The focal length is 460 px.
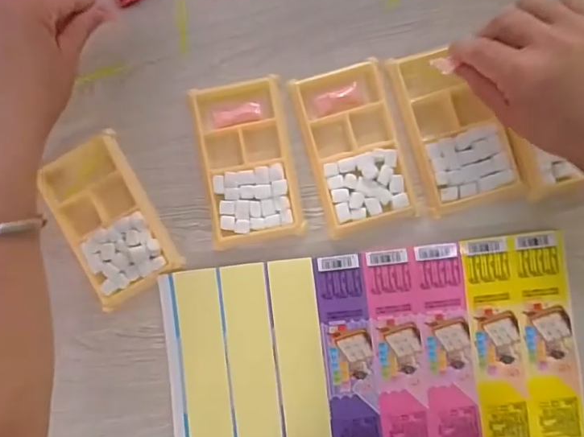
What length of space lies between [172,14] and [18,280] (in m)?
0.249

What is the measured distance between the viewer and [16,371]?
0.278 meters

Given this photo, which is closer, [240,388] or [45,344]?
[45,344]

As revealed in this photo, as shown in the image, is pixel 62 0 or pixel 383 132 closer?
pixel 62 0

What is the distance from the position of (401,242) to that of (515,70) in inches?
6.14

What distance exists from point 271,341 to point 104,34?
29.8 cm

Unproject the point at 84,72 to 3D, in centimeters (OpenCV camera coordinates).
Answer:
(-18.1, -12.8, 39.1)

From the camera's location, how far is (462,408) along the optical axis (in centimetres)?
38.2

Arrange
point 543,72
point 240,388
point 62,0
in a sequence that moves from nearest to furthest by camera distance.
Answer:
point 543,72 → point 62,0 → point 240,388

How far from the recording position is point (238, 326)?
38.1 cm

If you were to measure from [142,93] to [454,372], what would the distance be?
35.3 centimetres

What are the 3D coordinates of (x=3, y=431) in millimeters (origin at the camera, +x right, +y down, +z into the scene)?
(-169, 125, 267)

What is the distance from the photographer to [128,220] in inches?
14.86

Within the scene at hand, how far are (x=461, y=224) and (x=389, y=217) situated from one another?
0.191 ft

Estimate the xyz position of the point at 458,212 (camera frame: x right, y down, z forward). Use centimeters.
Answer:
(13.6, -0.5, 37.9)

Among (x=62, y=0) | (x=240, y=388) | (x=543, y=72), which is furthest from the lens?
(x=240, y=388)

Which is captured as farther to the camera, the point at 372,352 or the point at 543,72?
the point at 372,352

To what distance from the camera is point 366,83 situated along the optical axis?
0.385m

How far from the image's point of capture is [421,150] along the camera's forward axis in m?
0.380

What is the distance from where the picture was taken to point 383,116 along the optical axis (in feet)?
1.254

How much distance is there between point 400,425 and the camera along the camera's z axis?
380 millimetres

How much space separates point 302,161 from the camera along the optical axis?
390mm

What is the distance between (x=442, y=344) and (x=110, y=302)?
277mm
